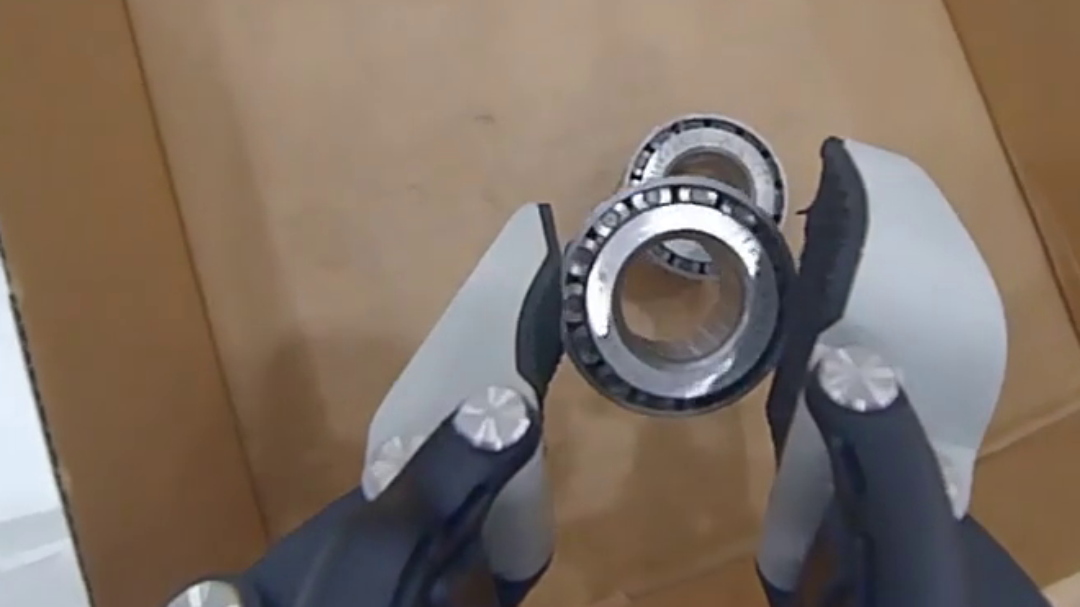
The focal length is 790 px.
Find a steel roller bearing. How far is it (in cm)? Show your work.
Location: (715, 364)
Opposite edges: (677, 177), (677, 414)
Size in pixels = 414 - 177 = 237 px
True size: about 3.7 cm
Distance from the camera = focal length * true size / size in pixels = 790 * 3.7 / 237 = 12.3 cm
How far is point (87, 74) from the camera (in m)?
0.159
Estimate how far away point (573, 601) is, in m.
0.175
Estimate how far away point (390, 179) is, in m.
0.185
